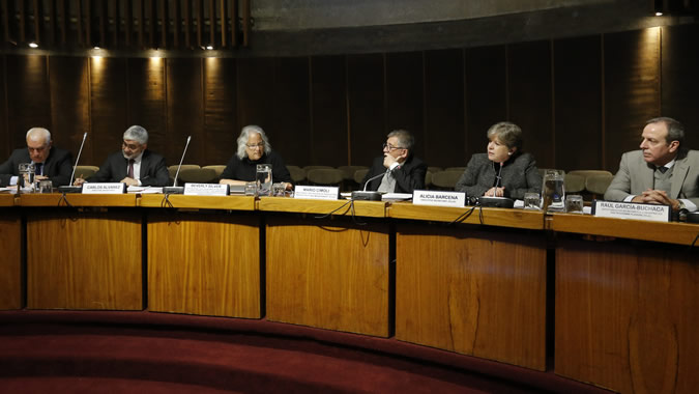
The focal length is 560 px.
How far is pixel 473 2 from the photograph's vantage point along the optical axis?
6.73 metres

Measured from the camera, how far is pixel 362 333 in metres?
2.43

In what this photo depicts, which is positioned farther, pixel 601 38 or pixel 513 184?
pixel 601 38

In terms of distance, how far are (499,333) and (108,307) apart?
1.93 metres

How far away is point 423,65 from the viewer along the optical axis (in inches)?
276

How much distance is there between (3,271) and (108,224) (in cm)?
58

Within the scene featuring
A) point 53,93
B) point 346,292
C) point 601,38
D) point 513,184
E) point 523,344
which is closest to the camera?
point 523,344

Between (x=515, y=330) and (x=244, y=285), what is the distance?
1275 mm

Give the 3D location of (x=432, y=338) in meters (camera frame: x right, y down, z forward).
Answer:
(0.33, 0.57, 2.25)

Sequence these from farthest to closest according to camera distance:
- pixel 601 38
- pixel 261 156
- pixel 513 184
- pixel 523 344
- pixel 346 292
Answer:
pixel 601 38 > pixel 261 156 > pixel 513 184 > pixel 346 292 > pixel 523 344

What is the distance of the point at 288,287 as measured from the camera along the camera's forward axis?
2.59m

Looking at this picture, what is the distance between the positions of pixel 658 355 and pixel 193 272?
1995mm

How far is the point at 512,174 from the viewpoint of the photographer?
10.8 ft

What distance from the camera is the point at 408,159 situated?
3.65 meters

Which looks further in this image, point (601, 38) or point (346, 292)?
point (601, 38)

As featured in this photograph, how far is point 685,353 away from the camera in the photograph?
1.66 metres

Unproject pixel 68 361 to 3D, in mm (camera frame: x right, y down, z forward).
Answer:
(-1261, 738, 2508)

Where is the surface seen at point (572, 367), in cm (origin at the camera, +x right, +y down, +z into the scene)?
(77, 59, 192)

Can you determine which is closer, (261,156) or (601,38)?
(261,156)

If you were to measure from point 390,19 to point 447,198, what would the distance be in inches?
211

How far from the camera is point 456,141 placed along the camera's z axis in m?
6.97

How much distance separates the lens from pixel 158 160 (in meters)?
4.11

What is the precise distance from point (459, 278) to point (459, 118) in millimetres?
5022
